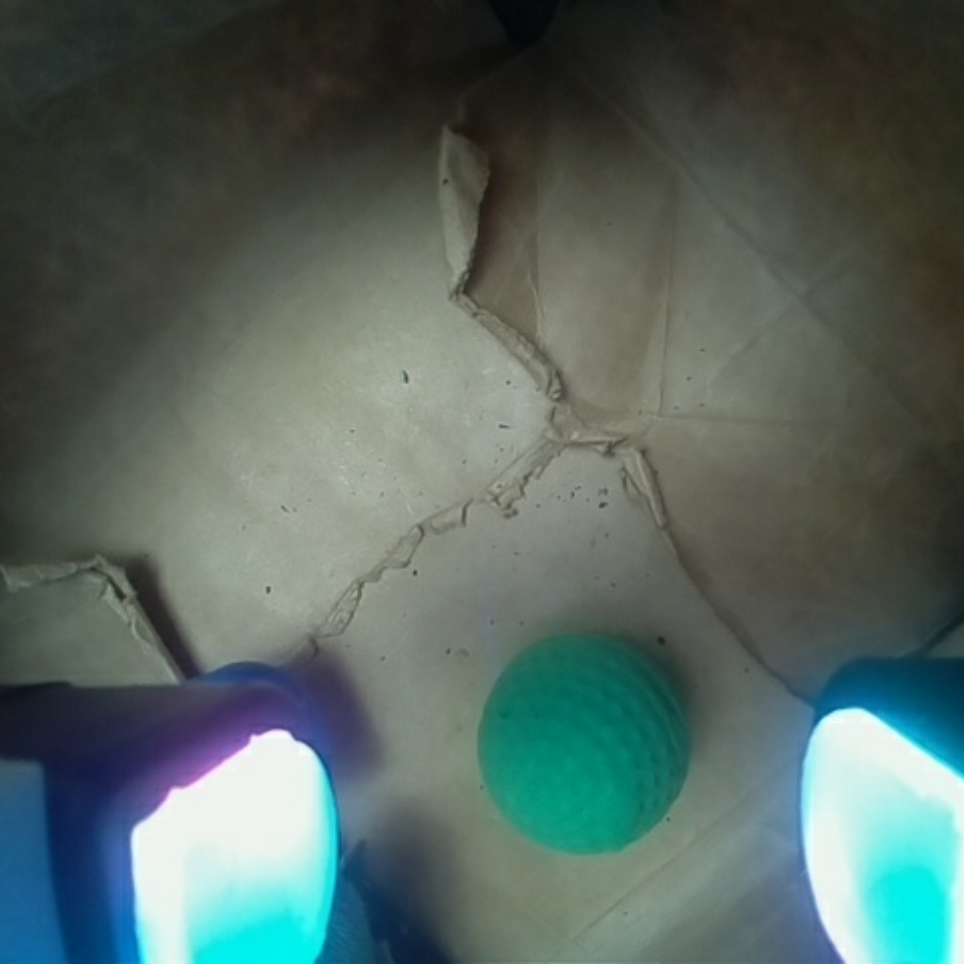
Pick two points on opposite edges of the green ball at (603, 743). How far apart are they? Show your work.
Real size ≈ 3.9 cm
Endpoints: (478, 743), (689, 743)
Size in the image = 689 − 478 = 211 px
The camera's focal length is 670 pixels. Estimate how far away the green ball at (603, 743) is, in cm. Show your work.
Distance from the camera = focal length × real size ÷ size in the image = 670 × 3.9 ÷ 211 = 12.4 cm
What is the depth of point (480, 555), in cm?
14.9
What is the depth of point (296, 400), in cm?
15.3
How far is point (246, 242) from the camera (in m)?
0.146
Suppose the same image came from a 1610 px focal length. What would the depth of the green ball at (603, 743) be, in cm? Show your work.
Distance from the camera = focal length × real size ÷ size in the image = 1610 × 3.9 ÷ 211 = 29.8 cm
